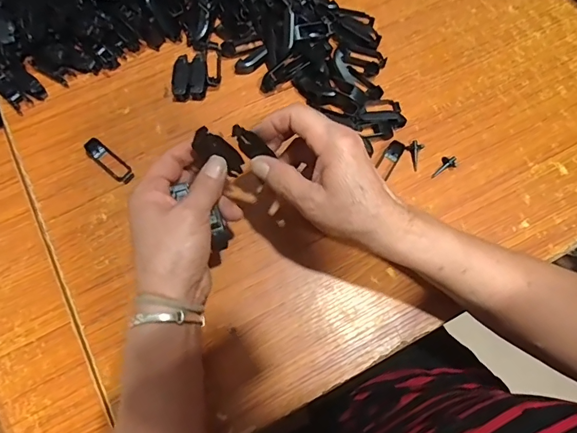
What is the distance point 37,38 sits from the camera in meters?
0.403

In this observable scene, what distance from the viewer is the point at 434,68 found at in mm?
460

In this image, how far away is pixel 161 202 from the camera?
31.3cm

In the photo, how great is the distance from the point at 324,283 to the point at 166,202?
0.165 m

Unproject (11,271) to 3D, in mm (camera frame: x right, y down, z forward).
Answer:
(-261, 52, 387)

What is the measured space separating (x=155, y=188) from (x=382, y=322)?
233 millimetres

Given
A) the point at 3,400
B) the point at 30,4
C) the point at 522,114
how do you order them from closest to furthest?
1. the point at 3,400
2. the point at 30,4
3. the point at 522,114

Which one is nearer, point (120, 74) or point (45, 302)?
point (45, 302)

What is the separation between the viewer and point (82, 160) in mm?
416

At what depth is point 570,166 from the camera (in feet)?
1.392

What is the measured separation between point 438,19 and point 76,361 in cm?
52.0

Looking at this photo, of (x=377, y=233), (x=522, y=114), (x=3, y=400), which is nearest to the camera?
(x=377, y=233)

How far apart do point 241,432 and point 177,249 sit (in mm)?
176

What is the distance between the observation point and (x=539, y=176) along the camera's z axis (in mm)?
421

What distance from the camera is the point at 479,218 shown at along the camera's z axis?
1.351 feet

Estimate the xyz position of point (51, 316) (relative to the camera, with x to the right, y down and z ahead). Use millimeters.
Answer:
(-218, 92, 377)

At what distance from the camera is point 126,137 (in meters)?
0.425

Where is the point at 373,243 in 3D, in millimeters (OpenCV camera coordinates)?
(62, 20, 299)

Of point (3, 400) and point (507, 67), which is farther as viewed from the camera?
point (507, 67)

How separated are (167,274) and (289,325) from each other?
13.6 centimetres

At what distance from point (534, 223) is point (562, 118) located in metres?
0.130

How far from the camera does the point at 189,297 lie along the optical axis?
30.4 centimetres

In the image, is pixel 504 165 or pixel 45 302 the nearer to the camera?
pixel 45 302
